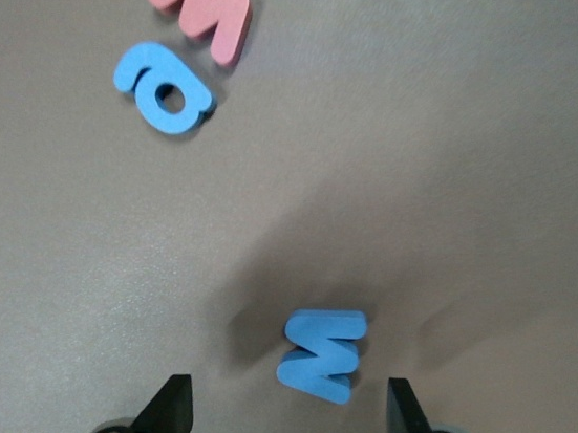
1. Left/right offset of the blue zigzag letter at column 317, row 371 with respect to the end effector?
The horizontal offset in the image from the tool tip to the blue zigzag letter at column 317, row 371 is 0.011 m right.
